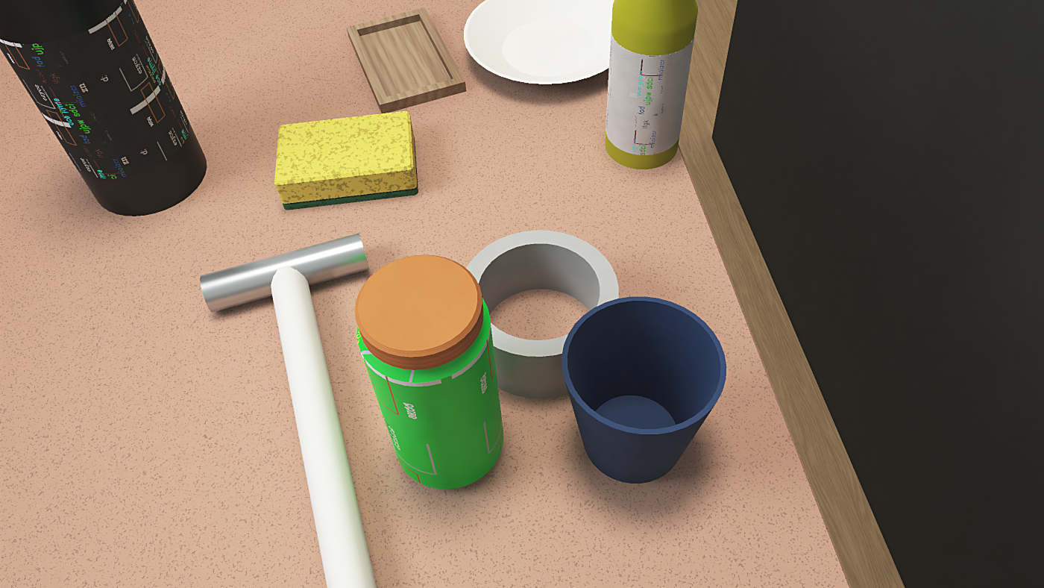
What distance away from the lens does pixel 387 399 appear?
1.351ft

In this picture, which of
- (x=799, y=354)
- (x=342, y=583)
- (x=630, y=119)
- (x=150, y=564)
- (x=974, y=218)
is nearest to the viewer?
(x=342, y=583)

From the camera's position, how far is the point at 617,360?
49.2 centimetres

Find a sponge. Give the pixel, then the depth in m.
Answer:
[346,160], 0.618 m

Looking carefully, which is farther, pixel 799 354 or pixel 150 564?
pixel 799 354

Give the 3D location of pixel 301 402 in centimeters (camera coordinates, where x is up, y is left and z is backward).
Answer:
(-6.5, 13.3, -49.8)

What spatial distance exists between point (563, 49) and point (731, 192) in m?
0.936

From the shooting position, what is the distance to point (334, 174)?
60.9 cm

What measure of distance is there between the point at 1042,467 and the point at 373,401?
0.674 m

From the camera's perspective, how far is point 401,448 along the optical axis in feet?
1.494

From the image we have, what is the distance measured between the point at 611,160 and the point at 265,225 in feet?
0.885

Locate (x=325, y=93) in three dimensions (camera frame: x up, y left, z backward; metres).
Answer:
(0.173, 0.169, -0.714)

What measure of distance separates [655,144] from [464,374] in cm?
30.1

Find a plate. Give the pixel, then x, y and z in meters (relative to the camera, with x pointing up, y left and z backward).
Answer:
(541, 39), at (0.228, -0.017, -0.742)

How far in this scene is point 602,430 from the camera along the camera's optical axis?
424mm

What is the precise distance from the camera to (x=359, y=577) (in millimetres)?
433

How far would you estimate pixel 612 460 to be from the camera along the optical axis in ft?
1.496

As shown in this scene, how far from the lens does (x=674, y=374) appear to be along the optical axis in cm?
48.6
